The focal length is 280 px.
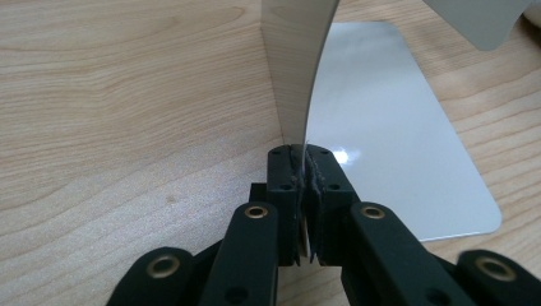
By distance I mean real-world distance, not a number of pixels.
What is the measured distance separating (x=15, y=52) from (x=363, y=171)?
183 mm

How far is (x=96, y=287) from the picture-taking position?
9.0cm

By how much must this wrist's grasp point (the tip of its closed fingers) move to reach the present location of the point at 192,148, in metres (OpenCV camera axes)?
(-0.044, -0.010, 0.007)

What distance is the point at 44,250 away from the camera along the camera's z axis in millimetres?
95

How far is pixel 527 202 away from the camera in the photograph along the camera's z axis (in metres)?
0.119

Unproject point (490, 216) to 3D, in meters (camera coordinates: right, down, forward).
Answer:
(0.091, 0.026, 0.114)

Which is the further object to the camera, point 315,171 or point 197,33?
point 197,33

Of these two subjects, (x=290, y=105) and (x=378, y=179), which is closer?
(x=290, y=105)

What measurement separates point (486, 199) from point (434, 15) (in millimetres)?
139

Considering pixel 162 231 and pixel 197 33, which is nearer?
pixel 162 231

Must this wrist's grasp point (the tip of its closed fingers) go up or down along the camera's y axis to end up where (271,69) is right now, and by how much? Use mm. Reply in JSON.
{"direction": "up", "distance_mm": 51}

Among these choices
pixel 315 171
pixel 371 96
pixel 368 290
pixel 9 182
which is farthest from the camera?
pixel 371 96

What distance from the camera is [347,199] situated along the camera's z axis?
2.91 inches

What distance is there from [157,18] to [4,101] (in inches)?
3.48

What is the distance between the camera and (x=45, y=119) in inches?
4.83

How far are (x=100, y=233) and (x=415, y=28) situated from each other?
0.686 ft

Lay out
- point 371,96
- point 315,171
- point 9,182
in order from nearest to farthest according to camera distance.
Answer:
point 315,171, point 9,182, point 371,96

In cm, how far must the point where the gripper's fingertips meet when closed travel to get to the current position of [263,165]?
1.4

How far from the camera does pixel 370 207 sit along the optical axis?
0.071 m

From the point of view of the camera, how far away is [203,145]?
12.2cm

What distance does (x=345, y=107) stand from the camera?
14.0cm

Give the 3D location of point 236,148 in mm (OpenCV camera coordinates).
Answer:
(-15, -2, 122)

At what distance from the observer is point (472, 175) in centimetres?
12.4

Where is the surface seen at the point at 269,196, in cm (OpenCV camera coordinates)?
(0.0, 1.2, 7.6)

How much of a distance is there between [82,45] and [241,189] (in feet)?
0.401

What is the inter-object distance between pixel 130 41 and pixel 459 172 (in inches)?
7.13

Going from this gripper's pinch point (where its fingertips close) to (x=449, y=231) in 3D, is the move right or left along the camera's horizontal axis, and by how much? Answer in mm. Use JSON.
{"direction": "right", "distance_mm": 62}
